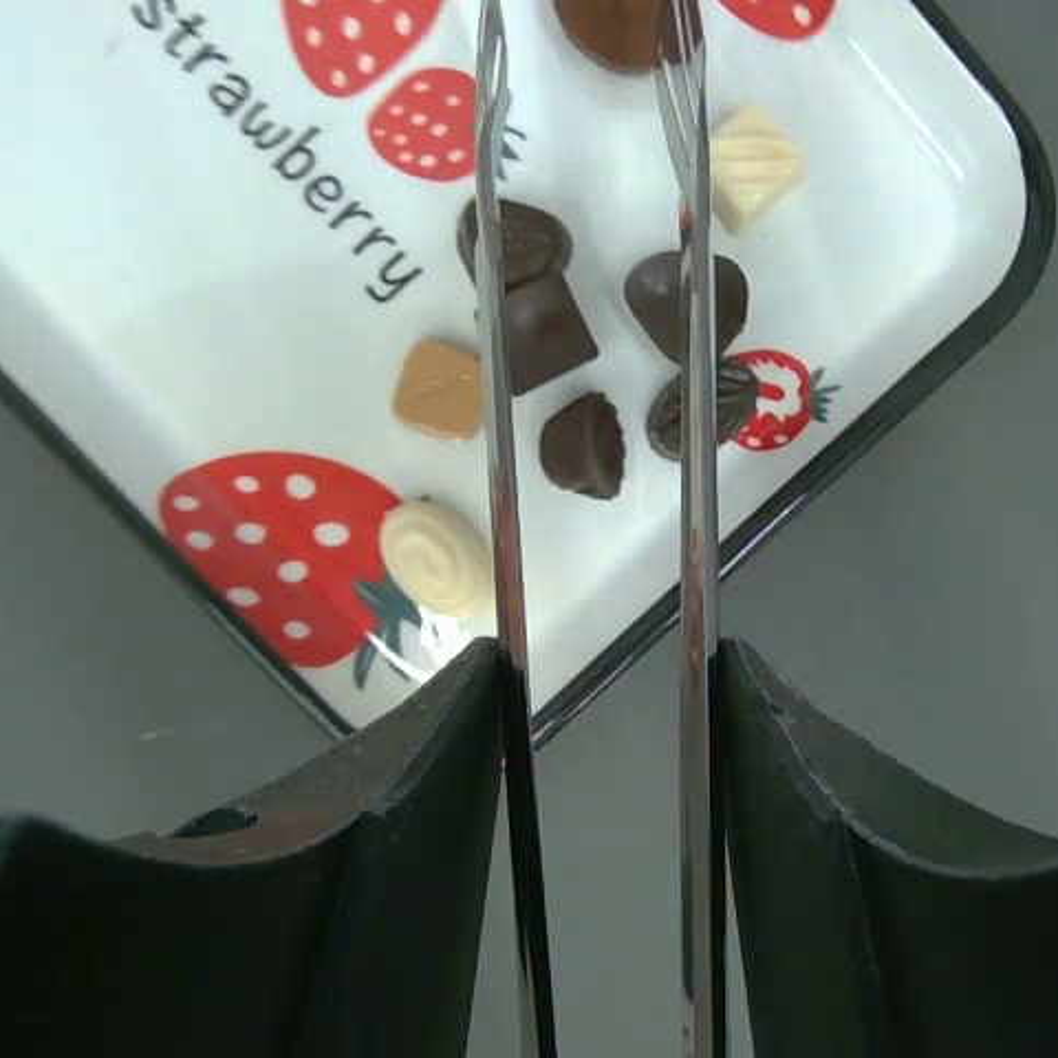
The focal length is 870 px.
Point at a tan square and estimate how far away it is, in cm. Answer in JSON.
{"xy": [439, 402], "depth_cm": 24.9}
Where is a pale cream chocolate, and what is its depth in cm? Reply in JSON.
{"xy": [757, 164], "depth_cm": 24.4}
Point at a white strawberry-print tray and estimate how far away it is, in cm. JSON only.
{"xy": [195, 236], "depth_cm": 24.7}
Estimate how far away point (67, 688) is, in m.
0.26
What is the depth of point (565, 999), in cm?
27.3
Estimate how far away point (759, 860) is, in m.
0.10
